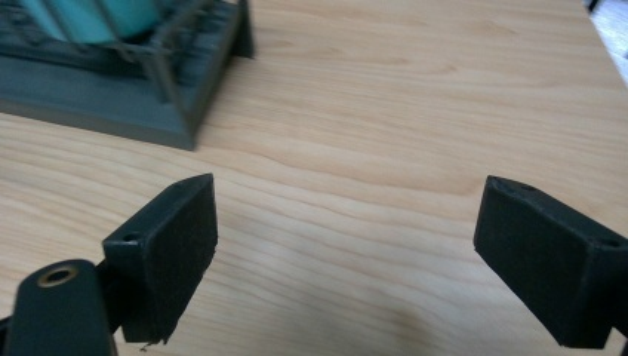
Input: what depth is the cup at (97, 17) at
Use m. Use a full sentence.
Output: From the look of it, the cup at (97, 17) is 0.138 metres from the camera.
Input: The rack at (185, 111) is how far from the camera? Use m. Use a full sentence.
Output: The estimated depth of the rack at (185, 111) from the camera is 0.164 metres.
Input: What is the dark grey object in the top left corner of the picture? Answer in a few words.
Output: A dish rack
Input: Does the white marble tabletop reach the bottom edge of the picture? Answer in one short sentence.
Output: The tabletop reaches the bottom edge, but it has a light wood grain rather than white marble.
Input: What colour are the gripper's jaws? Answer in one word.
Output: Black
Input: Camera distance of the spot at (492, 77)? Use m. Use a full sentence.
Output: Along the camera's viewing axis, the spot at (492, 77) is 0.215 metres out.
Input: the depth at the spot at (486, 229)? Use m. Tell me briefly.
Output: The depth of the spot at (486, 229) is 0.088 metres.
